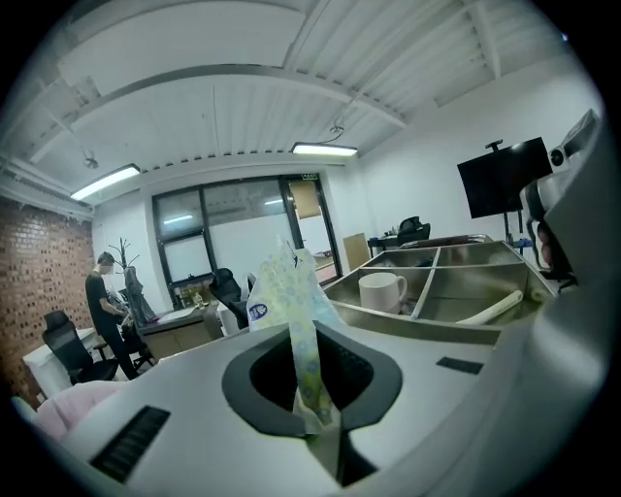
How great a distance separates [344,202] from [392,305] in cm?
395.6

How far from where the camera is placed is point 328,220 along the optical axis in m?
3.912

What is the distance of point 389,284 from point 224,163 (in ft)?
10.521

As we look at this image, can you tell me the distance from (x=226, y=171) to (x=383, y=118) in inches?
128.34

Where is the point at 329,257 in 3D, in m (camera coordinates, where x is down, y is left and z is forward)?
(0.297, -0.523, 3.858)

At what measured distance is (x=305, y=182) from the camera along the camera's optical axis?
3670 mm

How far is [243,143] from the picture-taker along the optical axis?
218.9cm

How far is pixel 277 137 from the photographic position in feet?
7.644

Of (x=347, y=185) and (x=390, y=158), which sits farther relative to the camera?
(x=347, y=185)

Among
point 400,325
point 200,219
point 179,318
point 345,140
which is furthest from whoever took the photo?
point 345,140

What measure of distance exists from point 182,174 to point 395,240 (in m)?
4.478

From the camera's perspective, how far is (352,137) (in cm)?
279.1

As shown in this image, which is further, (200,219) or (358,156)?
(358,156)

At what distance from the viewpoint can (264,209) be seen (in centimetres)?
315.6

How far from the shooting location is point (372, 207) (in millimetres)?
3868

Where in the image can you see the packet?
(284, 290)

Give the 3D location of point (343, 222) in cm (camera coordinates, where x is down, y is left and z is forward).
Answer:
(-63.9, -91.8, 384.2)

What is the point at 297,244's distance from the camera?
3.367 metres
